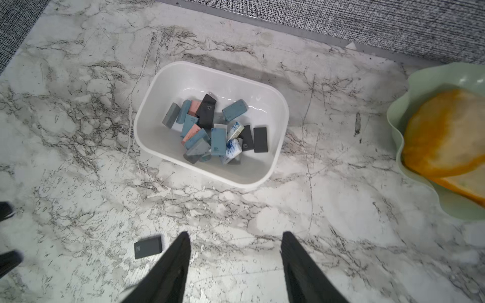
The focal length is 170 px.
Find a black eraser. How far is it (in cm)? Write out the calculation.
Pixel: (148, 247)
Opposite edges: (134, 249), (162, 243)
Apparent size = √((162 - 134)² + (249 - 243)²) = 29 px
Real size ≈ 5.0 cm
Depth = focal length · real size / apparent size = 170 · 5.0 / 29 = 29.3 cm
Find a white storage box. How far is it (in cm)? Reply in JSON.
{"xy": [210, 78], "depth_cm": 32.3}
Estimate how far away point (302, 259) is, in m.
0.072
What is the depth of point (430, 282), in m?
0.265
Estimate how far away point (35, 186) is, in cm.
35.2
